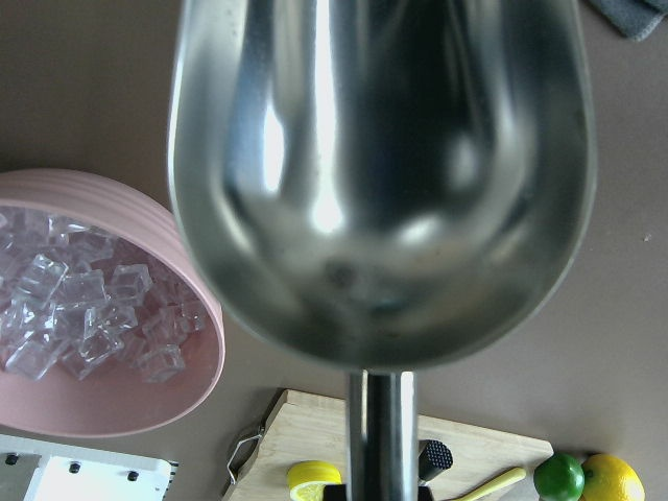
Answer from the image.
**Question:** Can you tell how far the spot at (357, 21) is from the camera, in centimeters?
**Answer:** Estimated at 13.7cm.

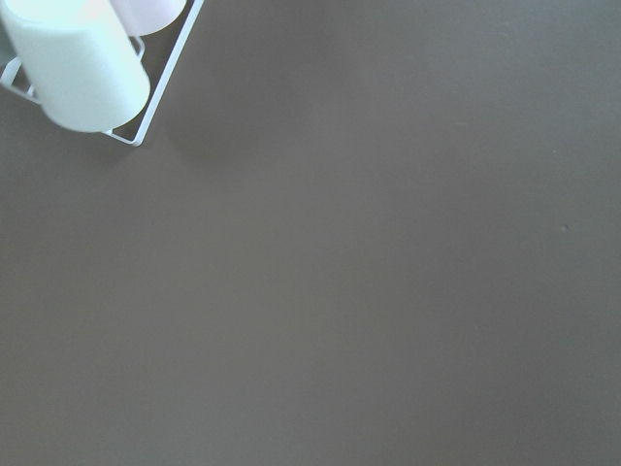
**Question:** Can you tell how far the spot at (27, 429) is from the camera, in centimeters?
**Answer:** Estimated at 39.5cm.

